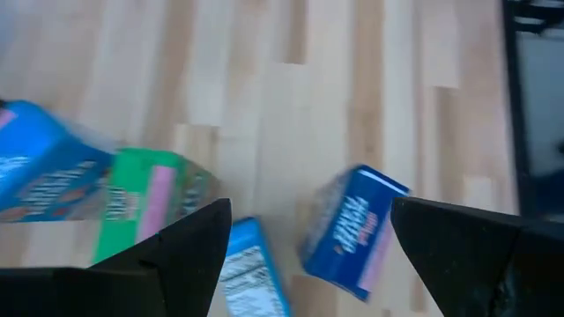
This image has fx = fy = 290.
blue box pixel	(353, 231)
